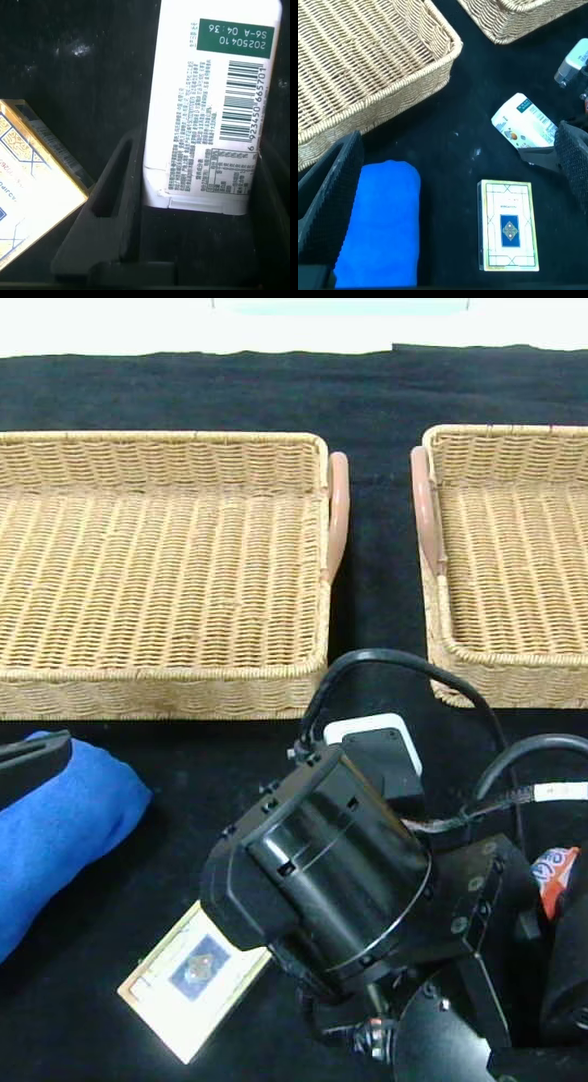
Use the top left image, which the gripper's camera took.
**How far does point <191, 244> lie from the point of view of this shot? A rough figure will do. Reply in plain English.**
Point <191, 244> sits about 139 millimetres away.

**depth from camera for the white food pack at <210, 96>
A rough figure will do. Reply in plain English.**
Estimated at 100 millimetres.

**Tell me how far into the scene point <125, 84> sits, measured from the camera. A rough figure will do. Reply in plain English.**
That's 131 millimetres.

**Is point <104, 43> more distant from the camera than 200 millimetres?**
no

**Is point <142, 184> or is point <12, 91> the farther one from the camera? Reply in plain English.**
Point <12, 91>, by depth.

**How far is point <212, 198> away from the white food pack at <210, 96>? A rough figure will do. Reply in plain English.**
I get 42 millimetres.

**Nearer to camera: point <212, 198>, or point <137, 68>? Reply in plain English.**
It looks like point <212, 198> is nearer.

